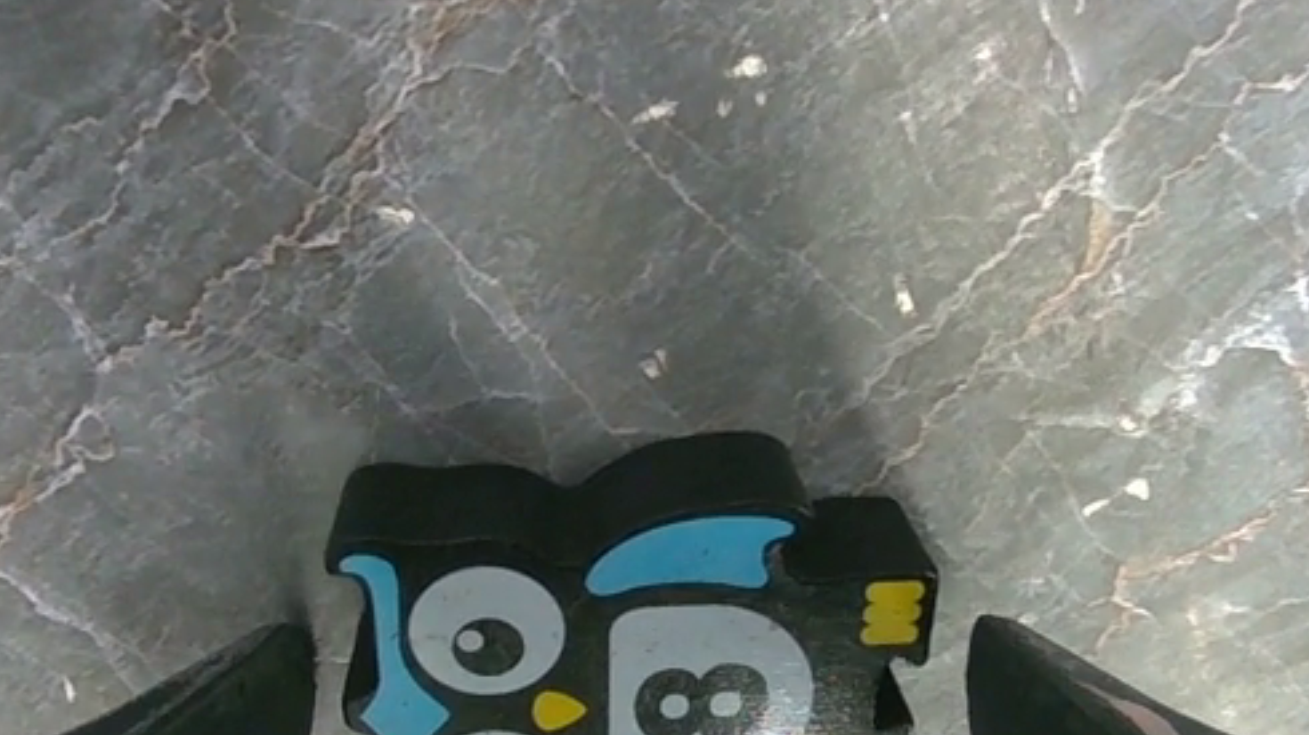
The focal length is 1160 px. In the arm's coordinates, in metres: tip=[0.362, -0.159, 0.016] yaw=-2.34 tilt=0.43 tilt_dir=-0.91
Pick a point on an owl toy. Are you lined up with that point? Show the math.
Owl toy: at (634, 690)
Going straight down, the gripper lands at: (633, 644)
Error right in the image ≈ -0.001 m
Error up in the image ≈ 0.002 m
Image right, in the arm's axes = (cos(yaw), sin(yaw)) = (cos(-2.34), sin(-2.34)) = (-0.696, -0.718)
Image up, in the arm's axes = (-sin(yaw), cos(yaw)) = (0.718, -0.696)
Move = error right × image right + error up × image up = -0.001 × (-0.696, -0.718) + 0.002 × (0.718, -0.696) = (0.002, -0.001) m
Goal = tip + move = (0.362, -0.159) + (0.002, -0.001) = (0.364, -0.160) m
Distance to move = √(0.002² + (-0.001)²) = 0.002 m
Lined up (within 0.02 m)? 0.002 < 0.02, so yes
